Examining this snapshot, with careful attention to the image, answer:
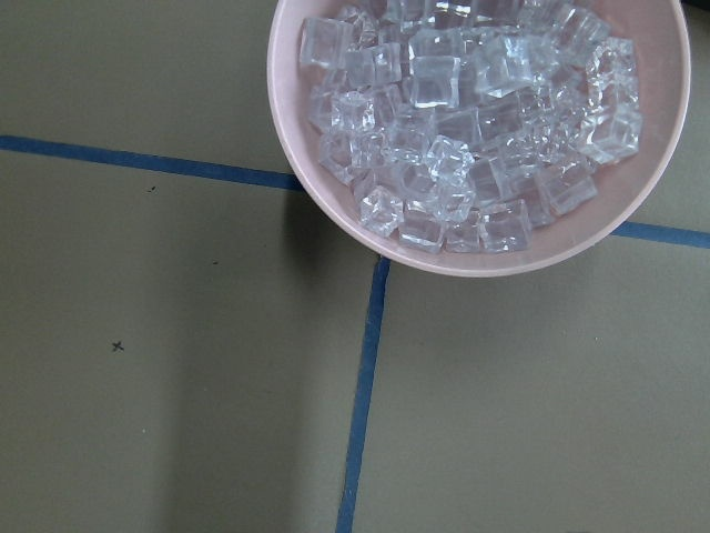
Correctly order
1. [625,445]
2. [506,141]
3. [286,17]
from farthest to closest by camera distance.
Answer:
[625,445] > [506,141] > [286,17]

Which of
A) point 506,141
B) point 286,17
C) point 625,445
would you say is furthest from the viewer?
point 625,445

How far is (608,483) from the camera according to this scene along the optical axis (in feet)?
1.124

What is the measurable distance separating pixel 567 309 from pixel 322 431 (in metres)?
0.185

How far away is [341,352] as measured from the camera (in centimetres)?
34.8

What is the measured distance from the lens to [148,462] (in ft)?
1.149

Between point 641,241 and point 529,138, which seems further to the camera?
point 641,241

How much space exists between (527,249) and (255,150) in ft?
0.629

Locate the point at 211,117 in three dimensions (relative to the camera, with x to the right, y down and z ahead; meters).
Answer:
(-0.100, -0.102, 0.354)

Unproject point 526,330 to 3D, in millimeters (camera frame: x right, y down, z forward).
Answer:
(114, 44, 346)

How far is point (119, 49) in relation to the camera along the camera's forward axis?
35.7cm

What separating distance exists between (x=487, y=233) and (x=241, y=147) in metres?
0.177

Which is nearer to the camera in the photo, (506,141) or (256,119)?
(506,141)

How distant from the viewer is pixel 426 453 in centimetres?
34.6

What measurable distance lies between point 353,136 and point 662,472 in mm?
301

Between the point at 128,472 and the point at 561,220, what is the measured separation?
12.74 inches

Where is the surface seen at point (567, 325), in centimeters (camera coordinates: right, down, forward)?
(14.2, 4.1, 34.5)

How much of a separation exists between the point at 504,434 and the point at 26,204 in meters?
0.364

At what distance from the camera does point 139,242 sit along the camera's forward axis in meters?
0.354

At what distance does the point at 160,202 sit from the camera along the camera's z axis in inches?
13.92

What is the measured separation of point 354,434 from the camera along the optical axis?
0.347 m

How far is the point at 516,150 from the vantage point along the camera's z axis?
0.286 m
